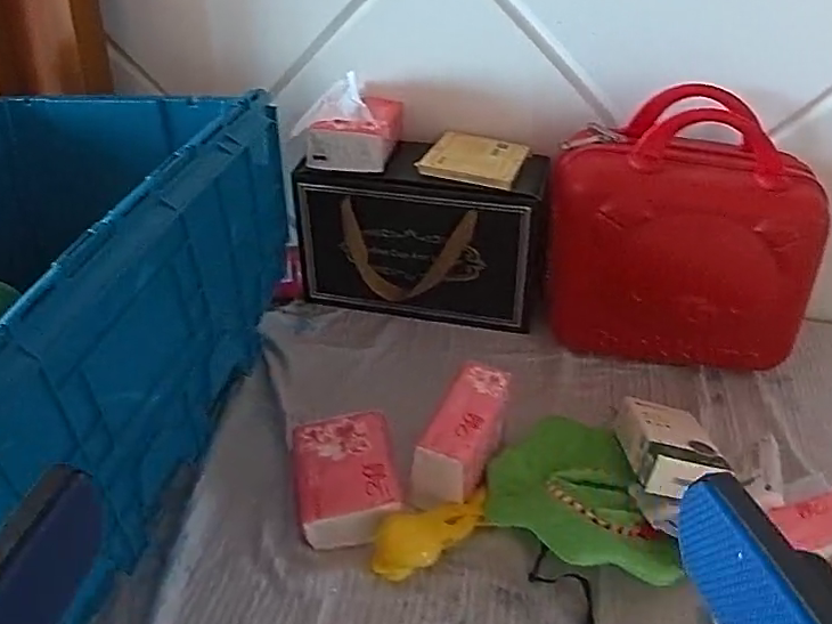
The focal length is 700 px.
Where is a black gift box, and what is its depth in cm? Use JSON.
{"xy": [396, 238], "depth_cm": 78.1}
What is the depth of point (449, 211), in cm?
74.3
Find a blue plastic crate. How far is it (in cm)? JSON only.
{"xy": [136, 218], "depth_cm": 47.2}
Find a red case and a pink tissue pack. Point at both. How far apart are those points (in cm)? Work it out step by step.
Red case: pixel (686, 249), depth ~ 64.2 cm
Pink tissue pack: pixel (344, 476), depth ~ 58.8 cm
Offset across the image ~ 38.6 cm
Depth offset = 64.2 - 58.8 = 5.4 cm
Distance = sqrt(offset across the image**2 + depth offset**2) = sqrt(38.6**2 + 5.4**2) = 39.0 cm
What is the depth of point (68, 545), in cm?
9.7
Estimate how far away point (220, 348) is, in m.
0.585
